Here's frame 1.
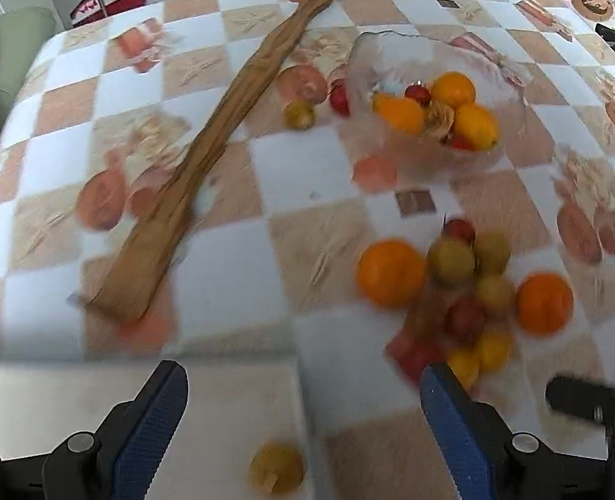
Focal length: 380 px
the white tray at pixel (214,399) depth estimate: 7.1 in
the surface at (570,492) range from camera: 2.1 in
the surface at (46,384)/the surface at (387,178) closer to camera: the surface at (46,384)
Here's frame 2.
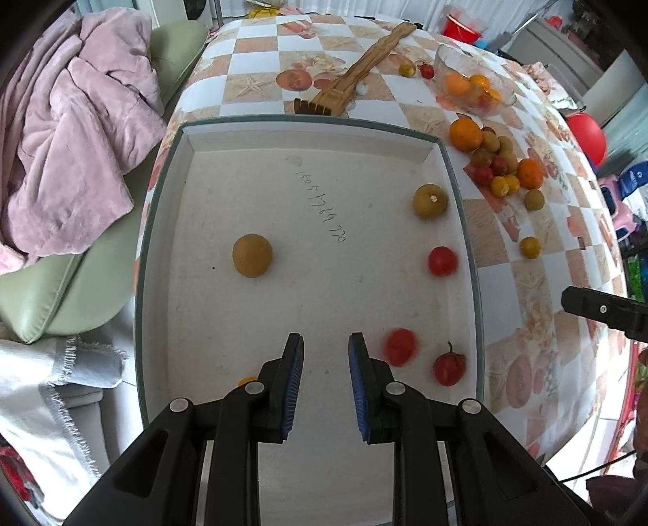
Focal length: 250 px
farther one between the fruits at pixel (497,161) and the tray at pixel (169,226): the fruits
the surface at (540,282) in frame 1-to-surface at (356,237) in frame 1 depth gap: 1.7 in
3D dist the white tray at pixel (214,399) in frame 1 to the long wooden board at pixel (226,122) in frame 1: 7.3 in
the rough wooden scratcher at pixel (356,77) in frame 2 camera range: 8.7 in
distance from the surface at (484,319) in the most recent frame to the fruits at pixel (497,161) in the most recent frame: 6.5 in
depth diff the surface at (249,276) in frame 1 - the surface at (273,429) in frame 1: 1.5 in
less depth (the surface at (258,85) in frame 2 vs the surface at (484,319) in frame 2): the surface at (484,319) in frame 2
